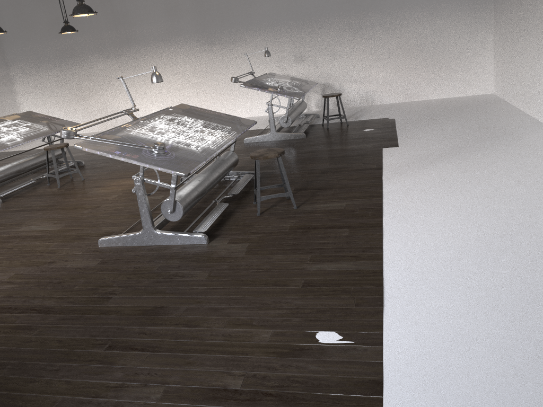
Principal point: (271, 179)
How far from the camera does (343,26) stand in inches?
354

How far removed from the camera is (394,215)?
3772mm

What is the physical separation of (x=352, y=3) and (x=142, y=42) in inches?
174

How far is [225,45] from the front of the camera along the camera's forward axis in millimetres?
9608

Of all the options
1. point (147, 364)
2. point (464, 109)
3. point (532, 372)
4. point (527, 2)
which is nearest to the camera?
point (532, 372)

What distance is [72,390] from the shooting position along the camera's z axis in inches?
87.7

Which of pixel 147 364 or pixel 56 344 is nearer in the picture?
pixel 147 364

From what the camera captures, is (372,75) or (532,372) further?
(372,75)

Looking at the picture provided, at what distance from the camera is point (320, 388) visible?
80.0 inches

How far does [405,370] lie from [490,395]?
34 cm

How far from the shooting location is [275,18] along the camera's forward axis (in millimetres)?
9235

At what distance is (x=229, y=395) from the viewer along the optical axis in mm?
2061

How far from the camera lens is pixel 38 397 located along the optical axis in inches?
87.2

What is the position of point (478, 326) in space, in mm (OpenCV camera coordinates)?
(1010, 720, 2295)

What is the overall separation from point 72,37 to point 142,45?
1.65m

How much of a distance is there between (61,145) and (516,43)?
670 cm

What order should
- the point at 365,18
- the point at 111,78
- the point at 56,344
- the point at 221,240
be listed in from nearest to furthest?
the point at 56,344 → the point at 221,240 → the point at 365,18 → the point at 111,78

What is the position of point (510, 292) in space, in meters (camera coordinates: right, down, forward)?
(1.29, 0.61, 2.53)

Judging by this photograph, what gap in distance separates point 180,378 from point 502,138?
4885 mm

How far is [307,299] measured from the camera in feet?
8.96

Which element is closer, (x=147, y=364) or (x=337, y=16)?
(x=147, y=364)

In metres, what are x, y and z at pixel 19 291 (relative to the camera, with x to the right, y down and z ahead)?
(-1.79, 0.80, 3.33)

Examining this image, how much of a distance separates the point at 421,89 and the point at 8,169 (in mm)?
7144
